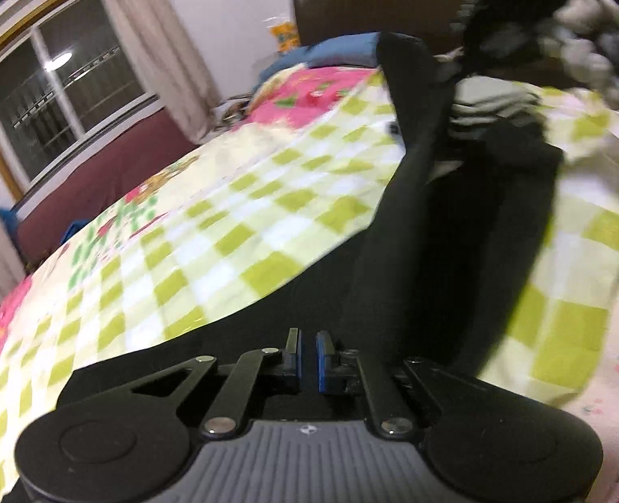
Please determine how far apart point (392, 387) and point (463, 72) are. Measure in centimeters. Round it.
Approx. 27 cm.
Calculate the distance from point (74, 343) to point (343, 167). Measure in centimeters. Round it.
Approx. 55 cm.
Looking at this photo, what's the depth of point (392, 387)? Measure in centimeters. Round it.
Approx. 7 cm.
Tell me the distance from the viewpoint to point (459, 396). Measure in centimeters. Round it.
Approx. 7 cm.
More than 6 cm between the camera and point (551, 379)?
Yes.
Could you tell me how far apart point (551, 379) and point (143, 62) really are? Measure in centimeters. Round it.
Approx. 244 cm.
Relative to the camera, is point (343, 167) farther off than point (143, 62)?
No.
